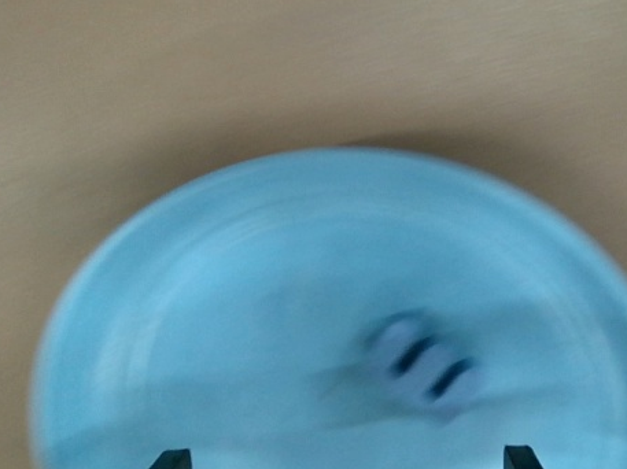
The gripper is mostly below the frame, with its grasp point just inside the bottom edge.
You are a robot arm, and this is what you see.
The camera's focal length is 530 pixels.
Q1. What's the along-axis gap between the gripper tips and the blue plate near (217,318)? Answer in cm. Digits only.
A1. 1.5

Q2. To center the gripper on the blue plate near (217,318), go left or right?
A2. left

